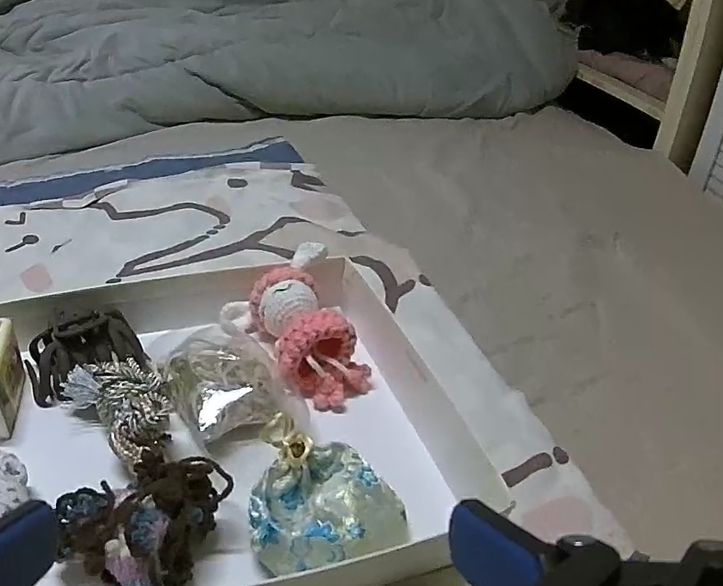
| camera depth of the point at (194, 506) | 295 millimeters |
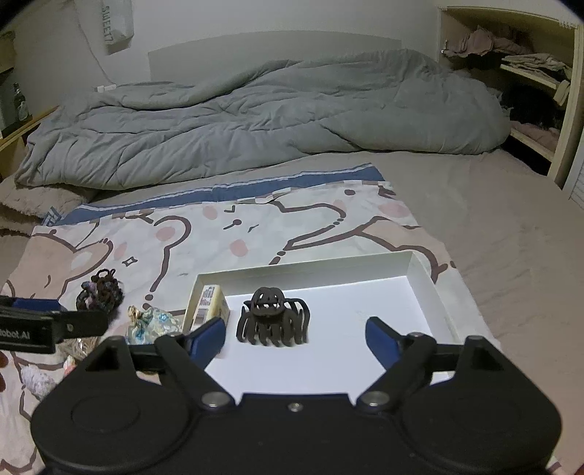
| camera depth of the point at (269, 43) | 906 millimeters |
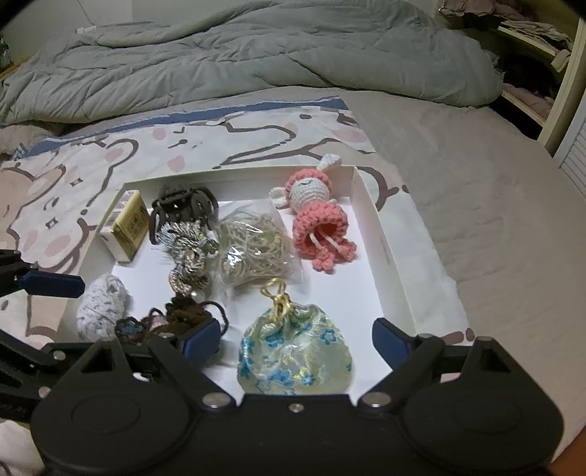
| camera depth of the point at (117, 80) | 528 millimeters |
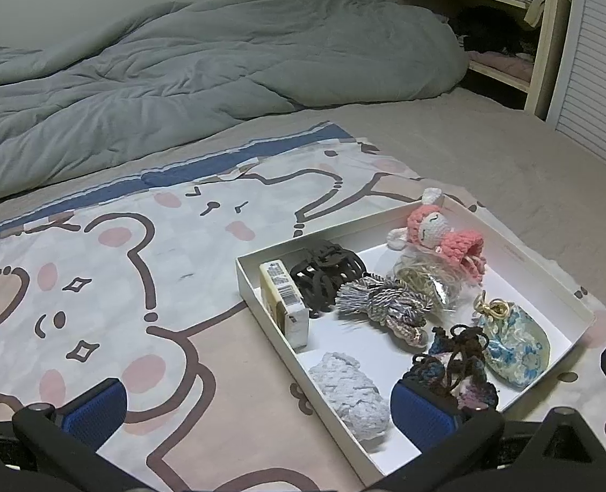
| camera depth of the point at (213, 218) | 536 millimeters |
